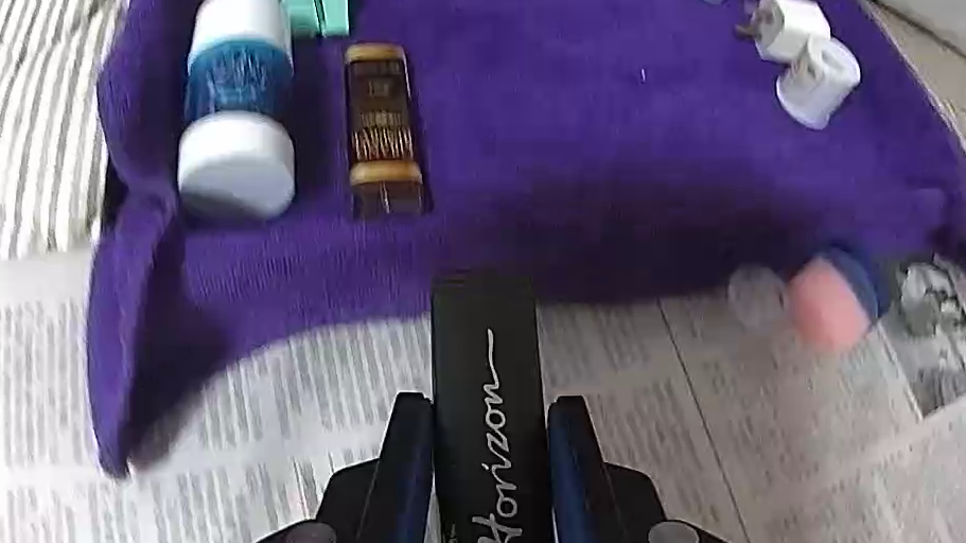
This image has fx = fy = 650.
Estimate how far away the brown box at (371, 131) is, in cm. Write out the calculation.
Real size: about 2.3 cm
Opposite edges: (347, 135), (415, 125)
Size in the image = sqrt((415 - 347)^2 + (135 - 125)^2) = 69 px
Distance from the camera = focal length * real size / size in the image = 650 * 2.3 / 69 = 21.7 cm
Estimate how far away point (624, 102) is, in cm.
25.1
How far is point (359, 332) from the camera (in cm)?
19.0
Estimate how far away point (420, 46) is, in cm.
24.7
